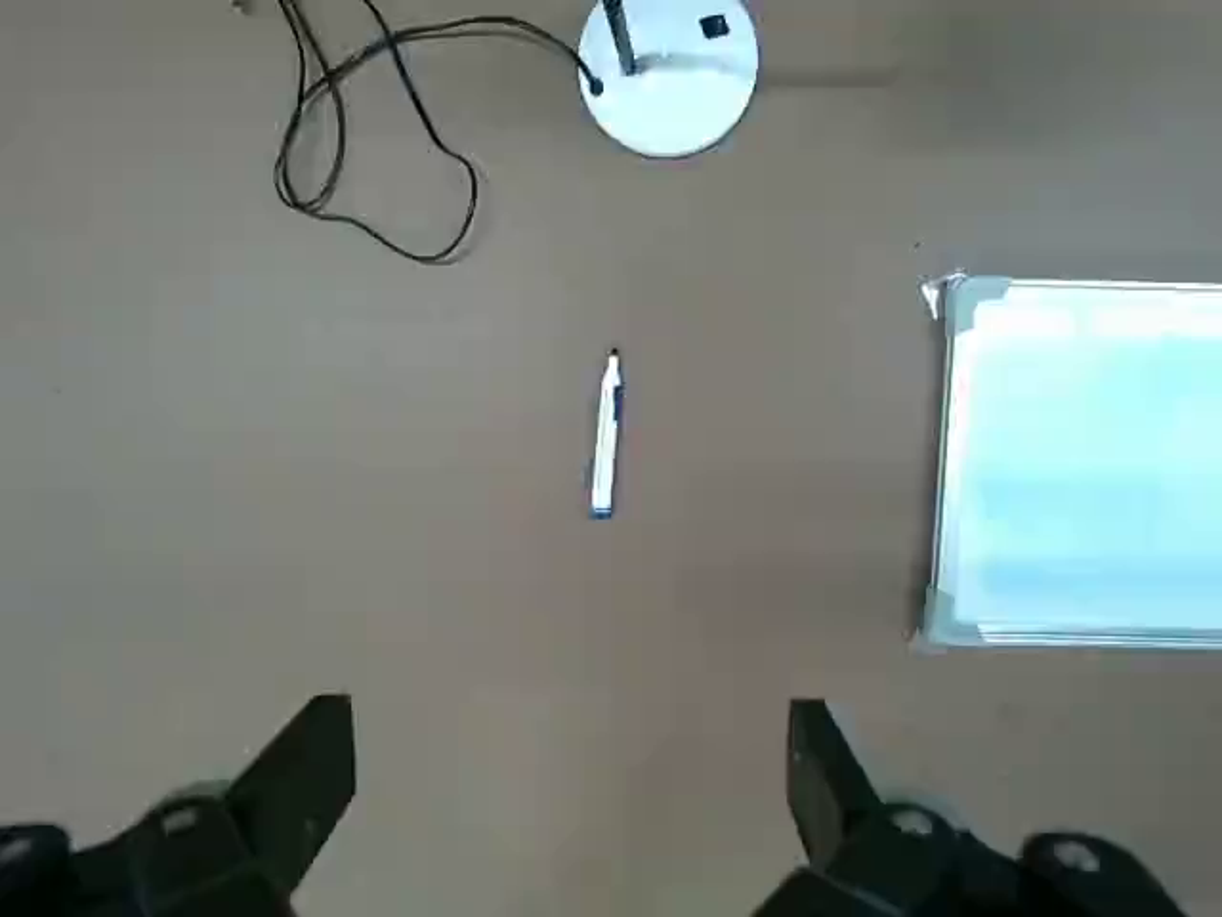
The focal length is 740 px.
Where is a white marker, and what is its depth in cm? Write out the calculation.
Position in the image: (613, 383)
Opposite edges: (599, 516), (615, 351)
Apparent span = √((615 − 599)² + (516 − 351)²) = 166 px
Physical span ≈ 13.5 cm
Distance from the camera = focal length × physical span ÷ apparent span = 740 × 13.5 ÷ 166 = 60.2 cm
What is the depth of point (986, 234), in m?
0.58
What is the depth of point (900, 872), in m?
0.09
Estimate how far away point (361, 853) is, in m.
0.65
